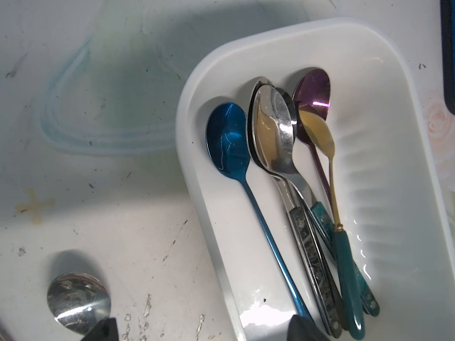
### If I'm looking into the lens and want the silver spoon at [78, 298] moved next to the blue spoon at [225, 130], do I move it to my right or left?
Left

### For an arm entering from the left edge of the camera's view, which of the blue spoon at [225, 130] or the silver spoon at [78, 298] is first in line?
The silver spoon

